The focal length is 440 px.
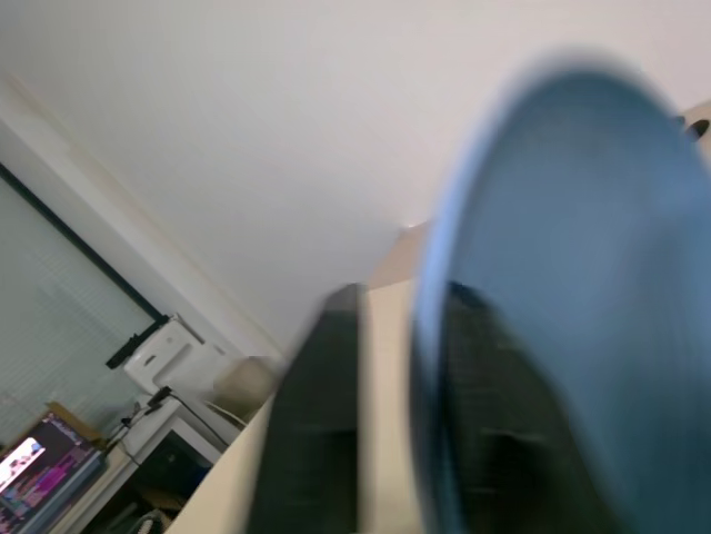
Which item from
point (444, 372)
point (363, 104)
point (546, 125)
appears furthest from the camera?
point (363, 104)

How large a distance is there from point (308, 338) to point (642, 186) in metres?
0.143

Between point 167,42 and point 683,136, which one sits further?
point 167,42

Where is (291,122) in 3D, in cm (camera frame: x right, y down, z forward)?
(-11.4, -28.0, 85.6)

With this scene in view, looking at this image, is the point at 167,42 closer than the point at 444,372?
No

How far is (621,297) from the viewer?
154mm

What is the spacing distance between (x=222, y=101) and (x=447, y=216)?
3.009 feet

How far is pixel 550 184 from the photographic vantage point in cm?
13.4

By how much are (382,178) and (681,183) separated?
700 mm

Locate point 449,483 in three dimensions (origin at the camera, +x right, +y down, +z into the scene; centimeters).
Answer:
(1.6, 3.5, 7.0)

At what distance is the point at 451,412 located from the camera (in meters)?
0.065

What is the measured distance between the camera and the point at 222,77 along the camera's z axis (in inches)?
33.78

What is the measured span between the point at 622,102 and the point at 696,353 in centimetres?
9.2

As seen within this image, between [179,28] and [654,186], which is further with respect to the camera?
[179,28]

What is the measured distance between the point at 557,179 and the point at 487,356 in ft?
0.293

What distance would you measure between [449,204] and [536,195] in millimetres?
56

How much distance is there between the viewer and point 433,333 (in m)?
0.075

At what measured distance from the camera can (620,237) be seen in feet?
0.508

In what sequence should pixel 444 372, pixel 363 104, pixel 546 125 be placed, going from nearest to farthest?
1. pixel 444 372
2. pixel 546 125
3. pixel 363 104

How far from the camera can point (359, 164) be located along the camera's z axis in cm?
84.6

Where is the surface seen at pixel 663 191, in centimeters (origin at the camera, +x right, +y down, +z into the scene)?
(11.5, -2.7, 15.9)

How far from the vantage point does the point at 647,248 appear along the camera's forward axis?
159 millimetres

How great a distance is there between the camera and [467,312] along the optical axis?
0.077m
